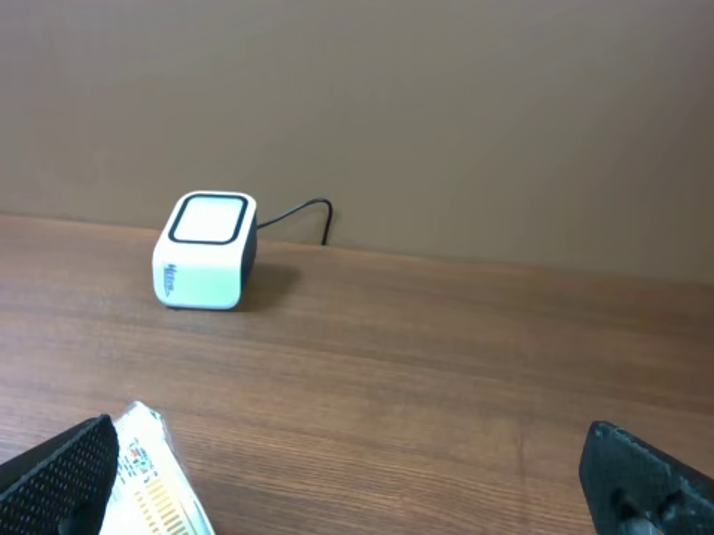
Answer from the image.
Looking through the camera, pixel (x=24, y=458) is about 3 in away.
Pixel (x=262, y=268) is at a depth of 23 in.
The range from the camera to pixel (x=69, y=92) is 24 in.
